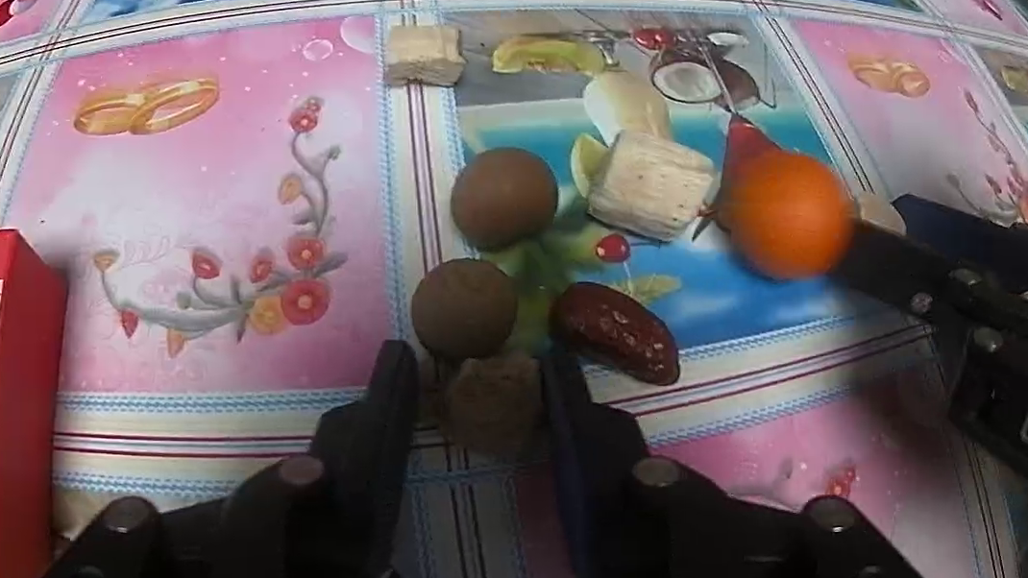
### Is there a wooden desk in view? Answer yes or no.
No.

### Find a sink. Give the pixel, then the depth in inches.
Not visible.

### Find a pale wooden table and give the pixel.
Pale wooden table not visible.

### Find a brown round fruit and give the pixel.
column 464, row 309

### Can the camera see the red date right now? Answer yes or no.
Yes.

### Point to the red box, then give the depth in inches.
column 25, row 326, 4.1 inches

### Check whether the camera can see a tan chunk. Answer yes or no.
Yes.

